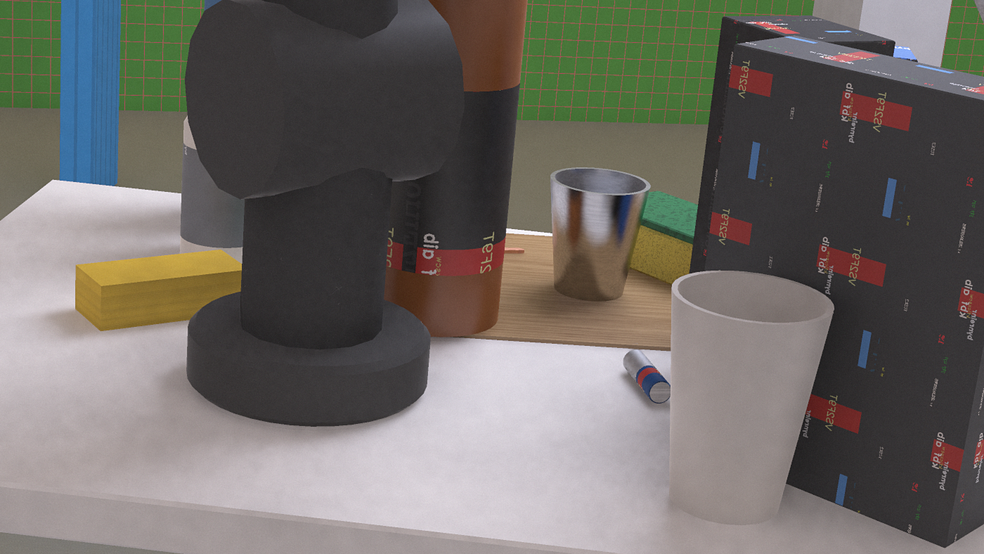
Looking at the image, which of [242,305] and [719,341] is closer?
[719,341]

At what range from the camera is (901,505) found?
0.868 meters

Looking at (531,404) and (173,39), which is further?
(173,39)

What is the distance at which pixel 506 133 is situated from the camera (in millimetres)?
1051

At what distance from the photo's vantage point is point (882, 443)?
869 millimetres

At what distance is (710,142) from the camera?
1.028 meters

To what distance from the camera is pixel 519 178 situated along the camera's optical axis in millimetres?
4282

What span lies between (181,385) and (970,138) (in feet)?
1.463

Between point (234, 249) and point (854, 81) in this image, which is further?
point (234, 249)

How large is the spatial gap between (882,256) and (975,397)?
8.1cm

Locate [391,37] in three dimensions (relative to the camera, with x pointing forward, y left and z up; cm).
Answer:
(91.0, 5.3, 12.6)

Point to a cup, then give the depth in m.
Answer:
(739, 389), 0.830 m

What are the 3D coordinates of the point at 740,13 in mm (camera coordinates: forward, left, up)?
(4950, -710, 754)

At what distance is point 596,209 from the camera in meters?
1.132

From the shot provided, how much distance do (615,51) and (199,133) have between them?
13.205 ft

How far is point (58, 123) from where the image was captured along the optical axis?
14.434 ft

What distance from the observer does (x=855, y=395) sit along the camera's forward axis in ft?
2.868

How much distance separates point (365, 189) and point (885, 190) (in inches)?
10.70
